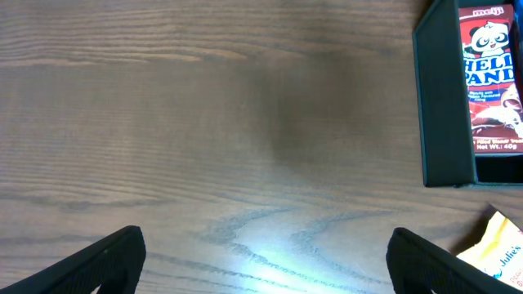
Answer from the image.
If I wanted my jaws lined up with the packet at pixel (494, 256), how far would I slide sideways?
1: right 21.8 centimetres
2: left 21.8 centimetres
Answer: 1
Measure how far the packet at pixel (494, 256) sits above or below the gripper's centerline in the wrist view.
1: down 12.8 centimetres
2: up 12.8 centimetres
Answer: 1
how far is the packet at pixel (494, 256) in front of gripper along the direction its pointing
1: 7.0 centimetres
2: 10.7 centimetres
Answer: 2
